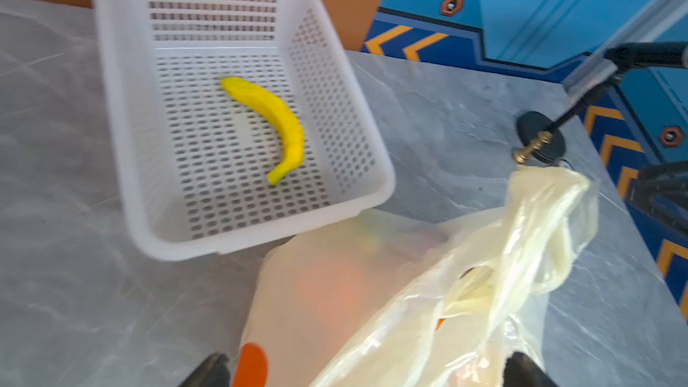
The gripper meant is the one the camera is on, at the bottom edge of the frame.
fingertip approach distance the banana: 40cm
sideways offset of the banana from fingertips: Left 16cm
